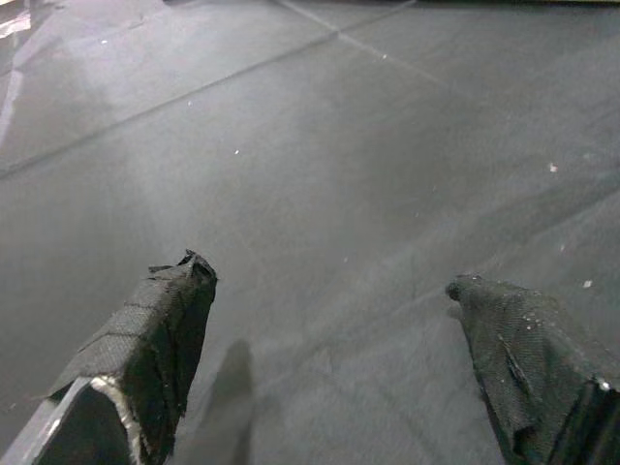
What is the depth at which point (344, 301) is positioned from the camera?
13.5 cm

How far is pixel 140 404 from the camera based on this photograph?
0.065 m

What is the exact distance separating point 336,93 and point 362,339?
156 millimetres

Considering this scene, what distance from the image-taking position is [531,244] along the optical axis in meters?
0.133

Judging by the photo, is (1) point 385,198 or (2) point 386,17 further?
(2) point 386,17

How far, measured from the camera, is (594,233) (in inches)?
5.14

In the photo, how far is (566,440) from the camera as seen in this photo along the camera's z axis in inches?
2.49

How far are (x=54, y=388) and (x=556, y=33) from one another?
27.2 centimetres

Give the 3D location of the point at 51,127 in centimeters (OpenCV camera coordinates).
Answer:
(-18.7, -7.4, 28.1)

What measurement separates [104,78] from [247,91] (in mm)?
148

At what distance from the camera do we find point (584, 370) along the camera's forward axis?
60 millimetres

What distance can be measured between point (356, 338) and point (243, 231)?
0.072 metres

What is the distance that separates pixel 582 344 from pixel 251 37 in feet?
1.043

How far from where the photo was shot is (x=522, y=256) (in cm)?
13.1

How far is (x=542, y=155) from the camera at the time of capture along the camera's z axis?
0.160 m

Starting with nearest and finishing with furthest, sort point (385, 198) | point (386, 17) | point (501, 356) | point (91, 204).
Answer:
point (501, 356)
point (385, 198)
point (91, 204)
point (386, 17)

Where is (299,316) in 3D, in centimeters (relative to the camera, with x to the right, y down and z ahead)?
(-0.4, 3.0, 13.5)

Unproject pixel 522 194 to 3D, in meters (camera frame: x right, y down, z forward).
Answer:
(0.081, -0.014, 0.149)

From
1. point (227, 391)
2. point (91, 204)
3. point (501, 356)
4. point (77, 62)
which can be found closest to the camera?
point (501, 356)

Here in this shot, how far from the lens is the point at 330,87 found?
0.237 metres

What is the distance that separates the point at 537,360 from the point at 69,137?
0.974ft

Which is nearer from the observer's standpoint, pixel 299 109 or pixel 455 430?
pixel 455 430

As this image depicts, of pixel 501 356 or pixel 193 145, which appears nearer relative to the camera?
pixel 501 356
